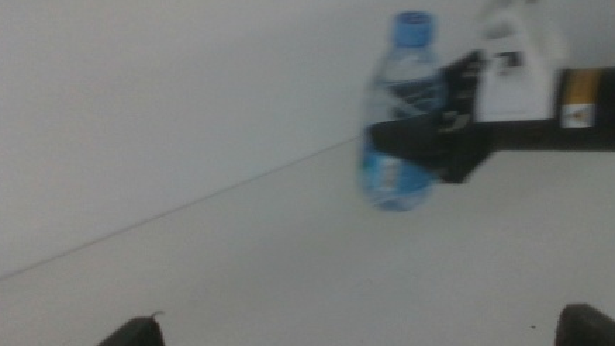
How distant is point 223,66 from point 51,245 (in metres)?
0.26

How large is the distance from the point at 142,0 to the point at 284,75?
17.8 centimetres

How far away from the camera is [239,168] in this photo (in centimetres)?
74.7

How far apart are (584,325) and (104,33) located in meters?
0.56

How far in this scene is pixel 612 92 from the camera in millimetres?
382

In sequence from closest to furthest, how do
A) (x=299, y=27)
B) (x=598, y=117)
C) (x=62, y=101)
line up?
1. (x=598, y=117)
2. (x=62, y=101)
3. (x=299, y=27)

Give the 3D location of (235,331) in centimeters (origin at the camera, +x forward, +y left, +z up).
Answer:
(57.6, 6.5, -14.3)

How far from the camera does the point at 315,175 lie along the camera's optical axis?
0.76m

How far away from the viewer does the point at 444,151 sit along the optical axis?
17.49 inches

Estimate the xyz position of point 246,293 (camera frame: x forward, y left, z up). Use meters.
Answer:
(0.613, 0.058, -0.116)

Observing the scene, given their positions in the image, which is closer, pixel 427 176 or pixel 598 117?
pixel 598 117

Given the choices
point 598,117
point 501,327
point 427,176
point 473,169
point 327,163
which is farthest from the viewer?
point 327,163

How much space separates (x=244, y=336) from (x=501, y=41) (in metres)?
0.34

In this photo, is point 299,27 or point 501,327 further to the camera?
point 299,27

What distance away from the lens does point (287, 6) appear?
2.185 ft

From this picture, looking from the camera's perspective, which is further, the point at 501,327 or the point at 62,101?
the point at 62,101

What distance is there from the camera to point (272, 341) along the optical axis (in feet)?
1.85

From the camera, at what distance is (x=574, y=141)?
1.316 ft

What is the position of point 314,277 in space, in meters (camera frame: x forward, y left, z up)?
(0.620, -0.007, -0.103)

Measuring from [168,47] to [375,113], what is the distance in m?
0.24

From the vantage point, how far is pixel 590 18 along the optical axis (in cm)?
93.8

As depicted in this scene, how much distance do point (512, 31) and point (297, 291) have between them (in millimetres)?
328

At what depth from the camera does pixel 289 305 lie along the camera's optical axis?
1.951ft
